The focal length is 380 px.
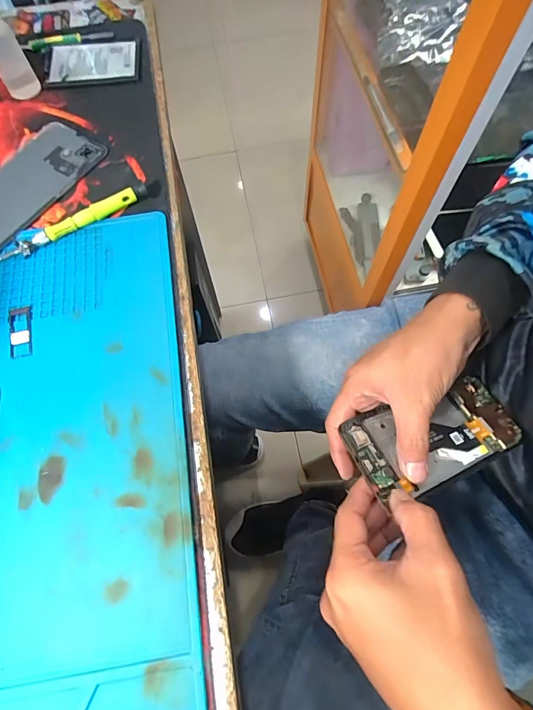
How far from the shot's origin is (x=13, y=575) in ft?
0.727

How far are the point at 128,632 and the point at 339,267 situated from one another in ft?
2.797

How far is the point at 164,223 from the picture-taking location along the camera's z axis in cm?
31.9

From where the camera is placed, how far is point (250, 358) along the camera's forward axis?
0.439 m

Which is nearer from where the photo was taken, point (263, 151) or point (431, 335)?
point (431, 335)

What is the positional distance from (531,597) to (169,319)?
0.392m

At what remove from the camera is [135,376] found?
265mm

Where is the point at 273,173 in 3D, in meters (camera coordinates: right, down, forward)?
(0.027, -0.713, 1.502)

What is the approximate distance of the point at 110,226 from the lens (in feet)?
1.031

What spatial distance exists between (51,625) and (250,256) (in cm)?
115.7

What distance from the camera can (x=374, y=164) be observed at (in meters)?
0.794

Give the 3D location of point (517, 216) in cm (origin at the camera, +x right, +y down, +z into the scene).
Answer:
(19.6, -10.8, 29.8)

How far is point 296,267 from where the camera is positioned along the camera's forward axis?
110.3 cm

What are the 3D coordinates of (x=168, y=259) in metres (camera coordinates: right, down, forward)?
(-0.079, -0.077, 0.307)

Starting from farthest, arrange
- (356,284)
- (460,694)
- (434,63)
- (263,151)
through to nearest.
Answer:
(263,151) → (356,284) → (434,63) → (460,694)

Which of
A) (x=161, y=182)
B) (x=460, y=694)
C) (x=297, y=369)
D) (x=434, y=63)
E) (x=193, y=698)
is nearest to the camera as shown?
(x=460, y=694)

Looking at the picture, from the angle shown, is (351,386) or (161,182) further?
(161,182)

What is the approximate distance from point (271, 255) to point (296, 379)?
0.732 meters

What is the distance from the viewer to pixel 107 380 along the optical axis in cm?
26.5

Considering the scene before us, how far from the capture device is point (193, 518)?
23.3 centimetres

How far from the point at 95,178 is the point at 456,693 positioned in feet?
1.387

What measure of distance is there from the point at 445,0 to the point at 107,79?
48.5 cm
